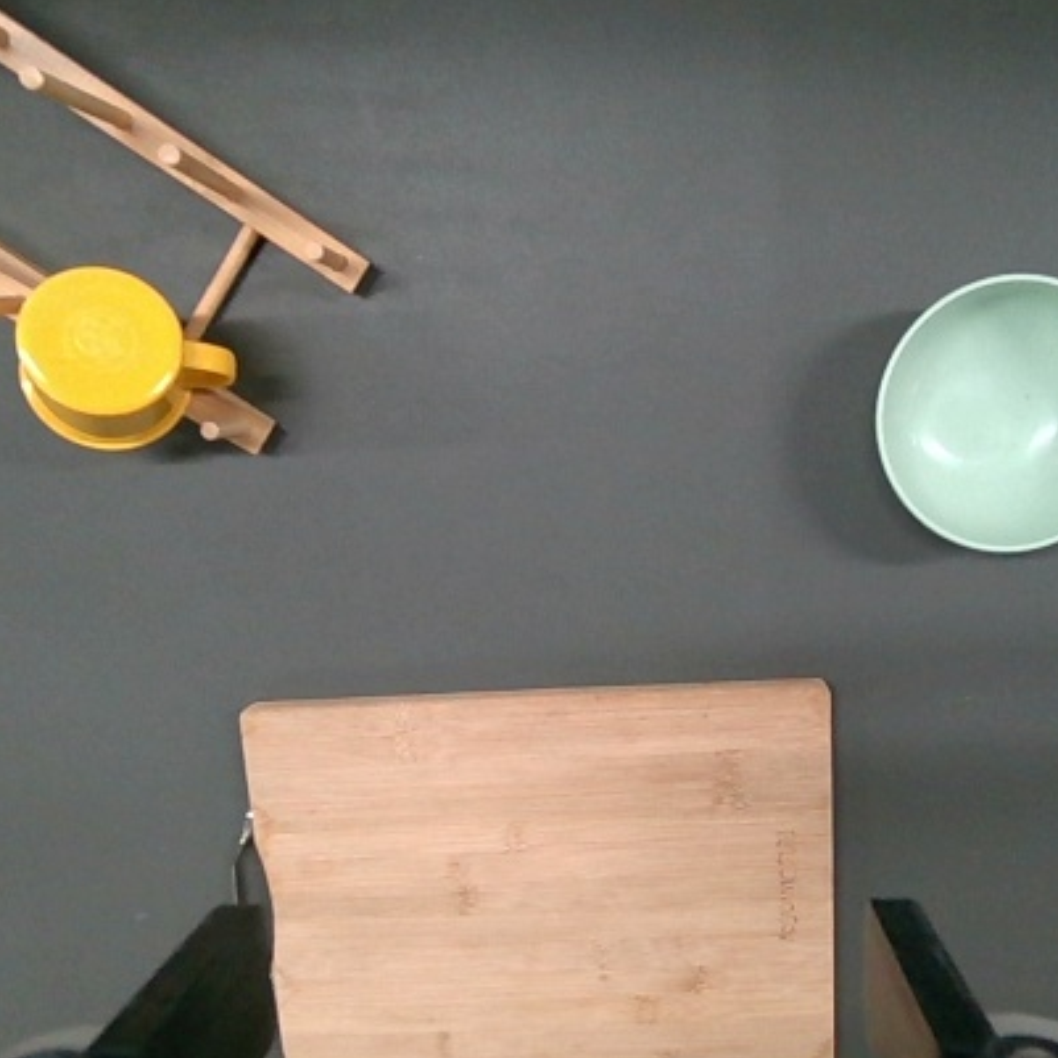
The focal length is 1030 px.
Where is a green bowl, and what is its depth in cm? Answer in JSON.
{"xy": [1011, 412], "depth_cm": 53.9}
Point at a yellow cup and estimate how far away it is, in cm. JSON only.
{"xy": [109, 365], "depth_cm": 44.8}
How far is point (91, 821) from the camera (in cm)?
59.8
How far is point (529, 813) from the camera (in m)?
0.58
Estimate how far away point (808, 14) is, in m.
0.52
